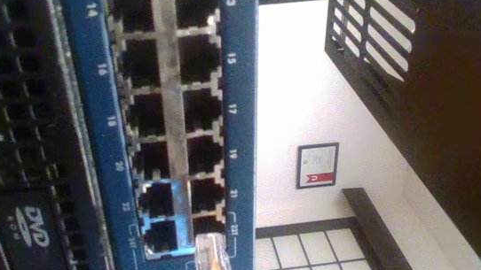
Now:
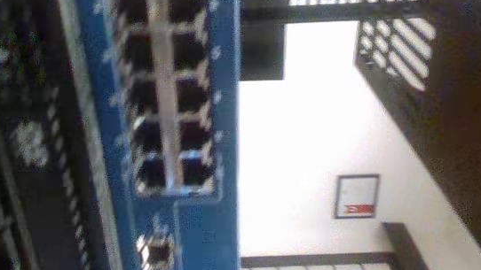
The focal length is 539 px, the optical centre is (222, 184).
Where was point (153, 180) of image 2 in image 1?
[164, 240]
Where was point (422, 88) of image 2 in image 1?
[401, 80]
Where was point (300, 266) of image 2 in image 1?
[266, 238]
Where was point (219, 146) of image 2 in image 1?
[233, 206]
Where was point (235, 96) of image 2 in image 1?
[252, 153]
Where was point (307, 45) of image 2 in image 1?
[259, 16]
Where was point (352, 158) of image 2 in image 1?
[310, 128]
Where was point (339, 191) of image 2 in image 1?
[300, 162]
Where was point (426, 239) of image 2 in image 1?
[385, 202]
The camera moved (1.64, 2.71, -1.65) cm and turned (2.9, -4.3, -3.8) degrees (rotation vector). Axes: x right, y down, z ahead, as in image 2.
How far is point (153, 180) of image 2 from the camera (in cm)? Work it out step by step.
Same point in image 1: (164, 240)
Lens distortion: small
Corrected for the turn = (164, 240) rotated by (-2.9, 4.3, 3.8) degrees = (200, 265)
Shift in y = 265 - 180 = 85 px
Pixels from centre = 265 - 184 = 81 px
Depth = (focal length * move down - pixels from centre * move ahead) / shift = (539 * 2.71 - 81 * (-1.65)) / 85 = (1460.69 - (-133.65)) / 85 = 1594.34 / 85 = 18.8 cm
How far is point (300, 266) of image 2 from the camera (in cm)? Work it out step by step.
Same point in image 1: (266, 238)
Lens distortion: small
Corrected for the turn = (266, 238) rotated by (-2.9, 4.3, 3.8) degrees = (303, 271)
Shift in y = 271 - 266 = 5 px, too small to triangulate
Depth ≈ 481.8 cm
